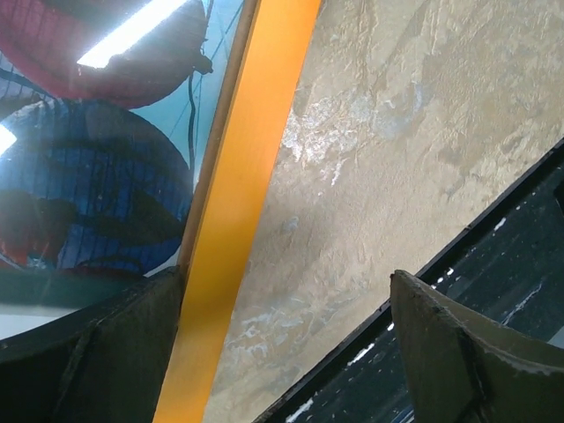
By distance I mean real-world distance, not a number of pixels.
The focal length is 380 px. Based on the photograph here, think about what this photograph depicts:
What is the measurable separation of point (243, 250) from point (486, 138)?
14.2 cm

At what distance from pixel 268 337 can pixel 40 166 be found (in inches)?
4.63

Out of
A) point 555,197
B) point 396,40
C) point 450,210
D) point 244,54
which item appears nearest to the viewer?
point 244,54

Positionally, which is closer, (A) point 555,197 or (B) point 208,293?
(B) point 208,293

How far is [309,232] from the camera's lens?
175mm

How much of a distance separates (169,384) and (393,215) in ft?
0.415

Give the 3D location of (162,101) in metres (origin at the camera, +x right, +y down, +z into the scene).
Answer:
(-0.043, -0.040, 0.141)

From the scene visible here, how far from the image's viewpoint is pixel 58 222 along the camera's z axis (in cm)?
14.0

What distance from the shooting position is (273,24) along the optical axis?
0.136 meters

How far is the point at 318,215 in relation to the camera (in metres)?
0.174

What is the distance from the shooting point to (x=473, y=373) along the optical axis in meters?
0.075

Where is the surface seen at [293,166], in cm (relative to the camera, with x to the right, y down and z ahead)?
(0.5, -1.9, 16.5)

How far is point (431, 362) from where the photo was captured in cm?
9.9

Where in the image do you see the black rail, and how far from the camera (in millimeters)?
[545,264], 236 millimeters

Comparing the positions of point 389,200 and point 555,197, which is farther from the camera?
point 555,197

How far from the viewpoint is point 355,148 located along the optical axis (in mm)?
172

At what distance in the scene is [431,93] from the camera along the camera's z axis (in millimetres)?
177

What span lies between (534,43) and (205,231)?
0.193 m
